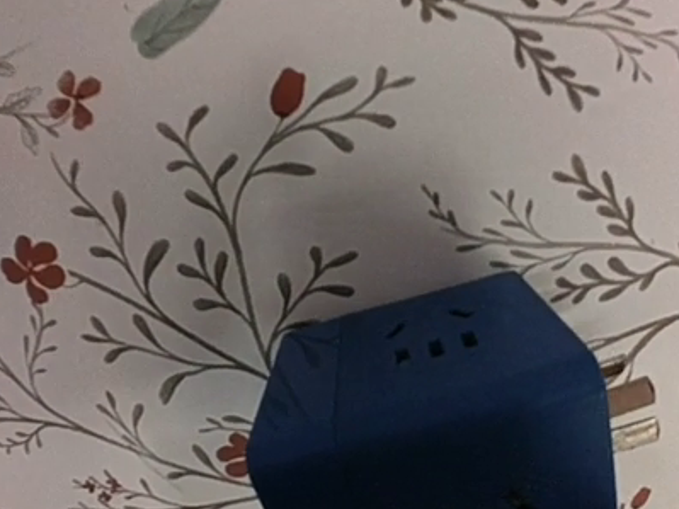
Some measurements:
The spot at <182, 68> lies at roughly 13.0 cm from the camera.
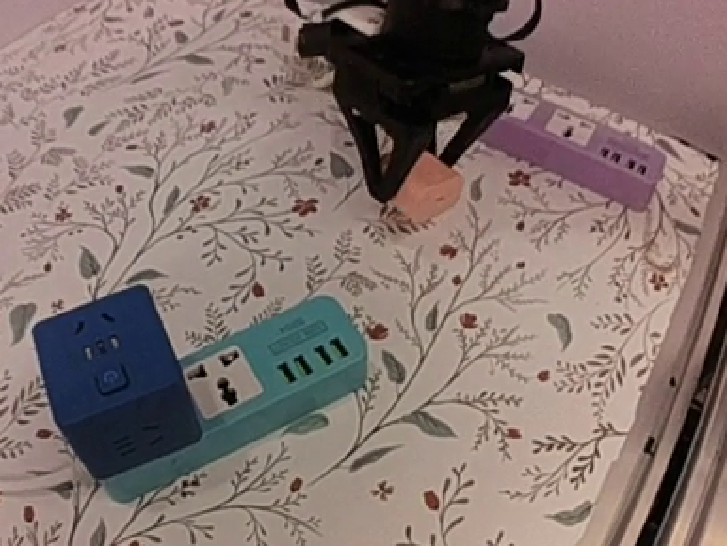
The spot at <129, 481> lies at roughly 29.3 cm from the camera.
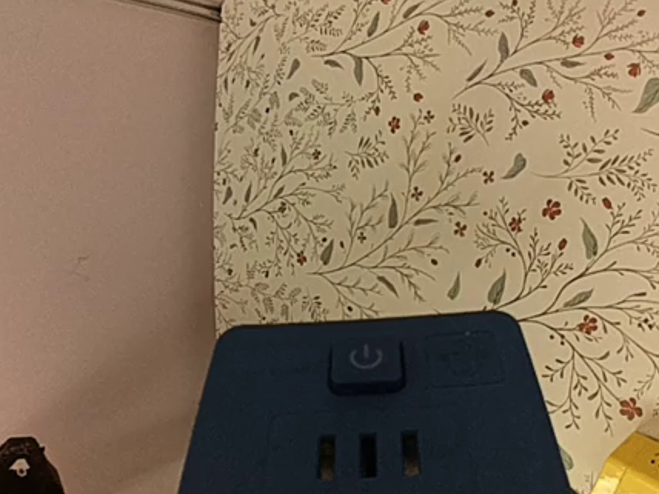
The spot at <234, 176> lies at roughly 77.3 cm from the camera.
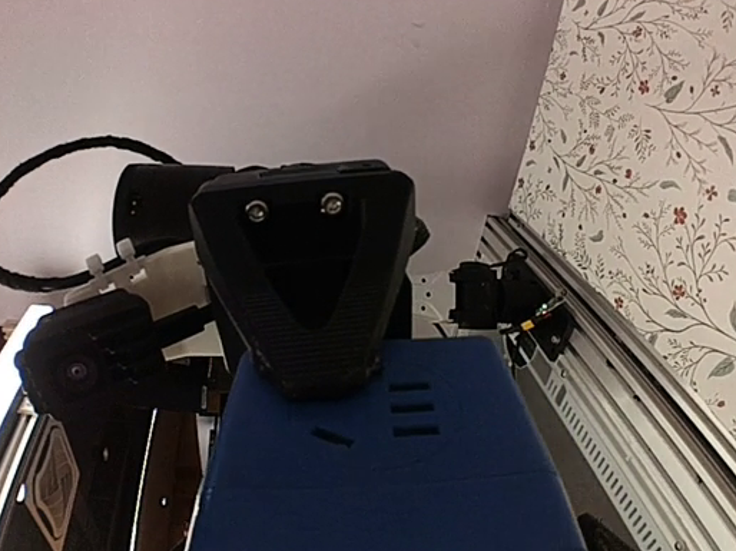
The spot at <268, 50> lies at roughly 65.9 cm from the camera.
